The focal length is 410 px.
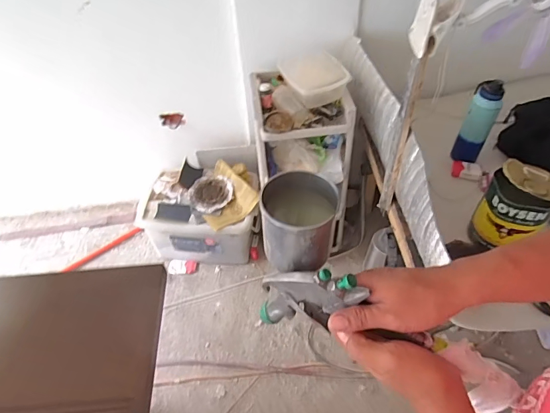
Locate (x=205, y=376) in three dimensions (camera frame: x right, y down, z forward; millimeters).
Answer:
(-245, 596, 1446)

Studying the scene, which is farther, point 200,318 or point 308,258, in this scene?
point 200,318

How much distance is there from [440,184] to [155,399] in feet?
3.930

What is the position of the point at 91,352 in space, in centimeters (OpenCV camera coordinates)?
(-38.1, 30.4, 85.4)

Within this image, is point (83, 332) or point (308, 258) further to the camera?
point (83, 332)

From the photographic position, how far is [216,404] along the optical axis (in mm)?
1389

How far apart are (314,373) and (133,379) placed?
0.786m

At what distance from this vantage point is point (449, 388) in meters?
0.373

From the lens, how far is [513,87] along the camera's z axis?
5.792ft

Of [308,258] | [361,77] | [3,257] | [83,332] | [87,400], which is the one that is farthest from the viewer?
[3,257]

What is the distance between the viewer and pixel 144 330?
35.34 inches

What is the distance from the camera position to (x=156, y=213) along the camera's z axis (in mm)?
1638

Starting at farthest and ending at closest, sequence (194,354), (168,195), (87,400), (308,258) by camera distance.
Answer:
(168,195) → (194,354) → (87,400) → (308,258)

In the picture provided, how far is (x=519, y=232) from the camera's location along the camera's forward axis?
103.9 centimetres

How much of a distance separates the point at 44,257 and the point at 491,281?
74.00 inches

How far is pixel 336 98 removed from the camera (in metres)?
1.420

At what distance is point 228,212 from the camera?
1.627 metres

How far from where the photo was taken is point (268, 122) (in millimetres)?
1318

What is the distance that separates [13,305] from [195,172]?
38.16 inches

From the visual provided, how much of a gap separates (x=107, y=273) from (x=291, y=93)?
31.89 inches

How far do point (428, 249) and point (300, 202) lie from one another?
22.53 inches

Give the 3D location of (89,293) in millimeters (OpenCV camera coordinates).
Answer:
(-426, 200, 944)

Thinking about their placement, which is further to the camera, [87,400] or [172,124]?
[172,124]
